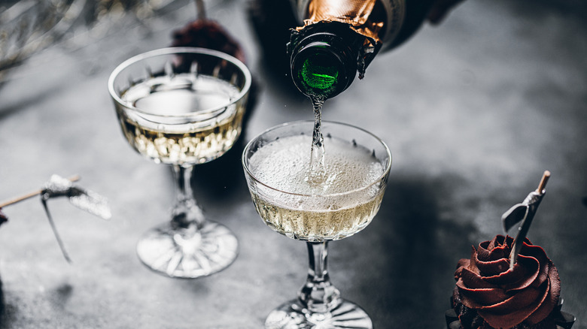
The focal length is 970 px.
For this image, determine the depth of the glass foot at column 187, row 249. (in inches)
23.4 inches
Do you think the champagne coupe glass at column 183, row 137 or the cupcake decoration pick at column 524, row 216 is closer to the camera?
the cupcake decoration pick
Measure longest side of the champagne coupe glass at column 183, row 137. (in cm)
13.9 centimetres
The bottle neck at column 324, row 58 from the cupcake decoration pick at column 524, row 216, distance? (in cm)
12.2 centimetres
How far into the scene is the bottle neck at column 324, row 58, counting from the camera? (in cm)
47.3 centimetres
